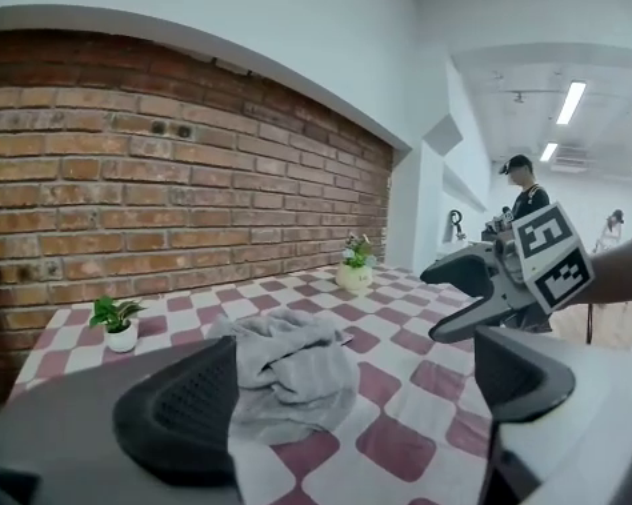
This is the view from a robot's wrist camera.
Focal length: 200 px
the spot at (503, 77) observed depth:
127 centimetres
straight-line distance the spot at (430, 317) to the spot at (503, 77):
318 centimetres
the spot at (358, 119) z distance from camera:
75 centimetres
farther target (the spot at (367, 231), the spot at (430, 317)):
the spot at (367, 231)
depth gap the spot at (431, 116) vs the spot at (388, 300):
29 centimetres
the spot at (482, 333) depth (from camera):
8 centimetres
